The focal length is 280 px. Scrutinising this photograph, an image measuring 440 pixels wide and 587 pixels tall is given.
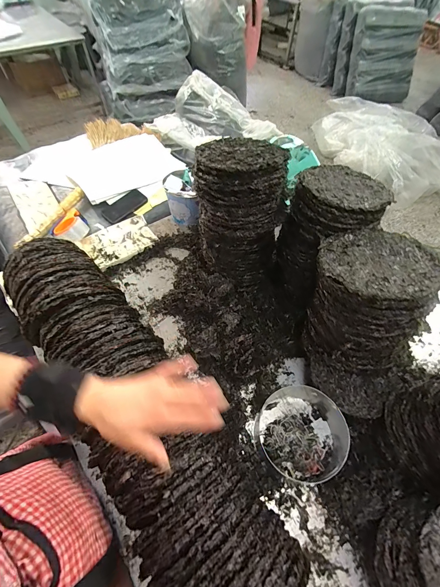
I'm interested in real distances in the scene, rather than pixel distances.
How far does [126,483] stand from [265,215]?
1.835 feet

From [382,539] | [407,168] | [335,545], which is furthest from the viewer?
[407,168]

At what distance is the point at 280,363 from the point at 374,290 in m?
0.36

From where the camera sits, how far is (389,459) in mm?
578

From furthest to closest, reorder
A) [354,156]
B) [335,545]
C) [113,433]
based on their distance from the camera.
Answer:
[354,156] → [335,545] → [113,433]

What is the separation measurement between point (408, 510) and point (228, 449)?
1.128 ft

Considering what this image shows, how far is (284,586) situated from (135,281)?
0.75 meters

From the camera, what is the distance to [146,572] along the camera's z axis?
38.3cm

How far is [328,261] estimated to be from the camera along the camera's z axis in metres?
0.51

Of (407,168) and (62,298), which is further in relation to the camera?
(407,168)

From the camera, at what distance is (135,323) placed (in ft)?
1.96

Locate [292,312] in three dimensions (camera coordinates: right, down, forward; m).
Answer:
(0.206, 0.054, 0.792)

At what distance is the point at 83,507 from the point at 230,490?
217 mm

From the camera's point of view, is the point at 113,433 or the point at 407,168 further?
the point at 407,168

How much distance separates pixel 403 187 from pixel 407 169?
0.537 ft

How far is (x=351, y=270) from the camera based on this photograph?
1.600 ft

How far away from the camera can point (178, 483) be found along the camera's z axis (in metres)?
0.40

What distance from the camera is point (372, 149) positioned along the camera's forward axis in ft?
7.66

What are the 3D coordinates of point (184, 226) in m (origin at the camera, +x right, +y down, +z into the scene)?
(-0.131, -0.245, 1.017)

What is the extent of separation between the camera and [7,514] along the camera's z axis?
328 millimetres

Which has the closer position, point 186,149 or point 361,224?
point 361,224

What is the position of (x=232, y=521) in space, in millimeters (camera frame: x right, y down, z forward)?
(18, 321, 389)

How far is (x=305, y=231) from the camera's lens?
2.085 feet
